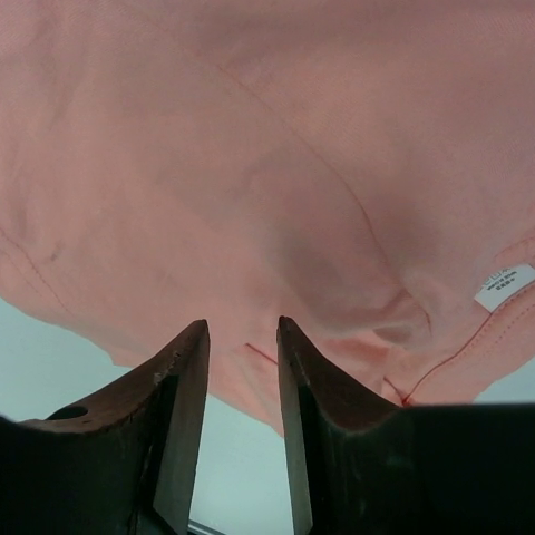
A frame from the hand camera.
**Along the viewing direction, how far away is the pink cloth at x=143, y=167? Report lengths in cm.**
16.4 cm

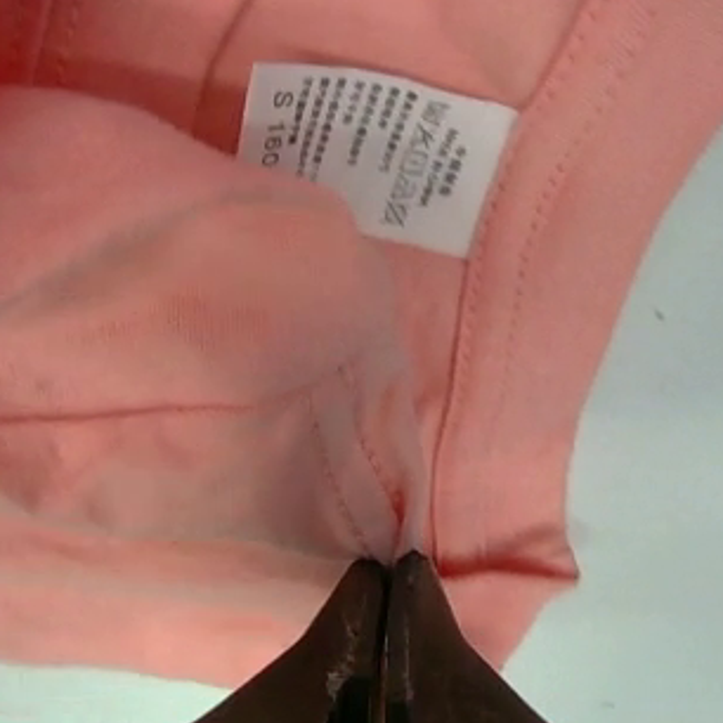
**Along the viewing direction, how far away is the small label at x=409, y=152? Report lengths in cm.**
13.4 cm

